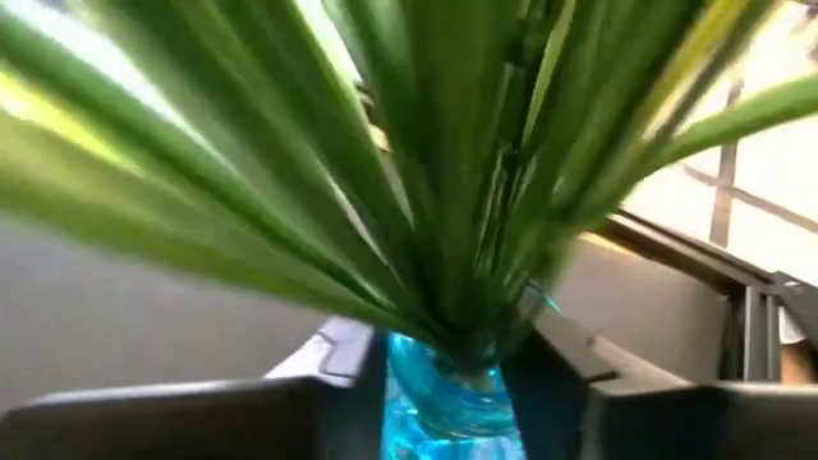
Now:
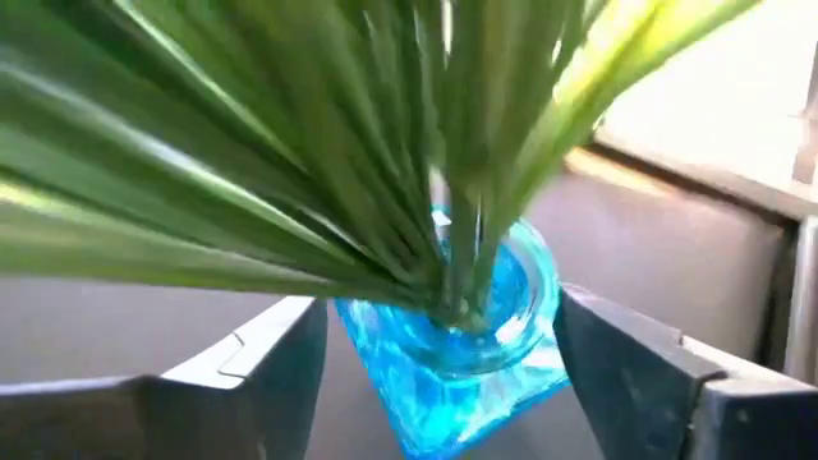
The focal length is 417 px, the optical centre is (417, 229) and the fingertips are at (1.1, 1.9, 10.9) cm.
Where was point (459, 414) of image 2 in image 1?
out of view
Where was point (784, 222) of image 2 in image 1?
[728, 291]
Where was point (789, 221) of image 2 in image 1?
[733, 288]
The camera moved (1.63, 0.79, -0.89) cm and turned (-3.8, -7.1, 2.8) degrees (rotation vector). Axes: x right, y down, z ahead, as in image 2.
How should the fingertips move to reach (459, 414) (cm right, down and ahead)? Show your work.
In image 1: out of view, so can't triangulate
Depth ≈ 11.4 cm
Right of the camera = (x − centre x) × depth ÷ focal length = (459 − 417) × 11.4 ÷ 417 = 1.1 cm
Down from the camera = (y − centre y) × depth ÷ focal length = (414 − 229) × 11.4 ÷ 417 = 5.1 cm
From the fingertips = (right, down, depth) − fingertips = (1.1, 5.1, 11.4) − (1.1, 1.9, 10.9) = (0.0, 3.2, 0.5) cm
Between the fingers? no
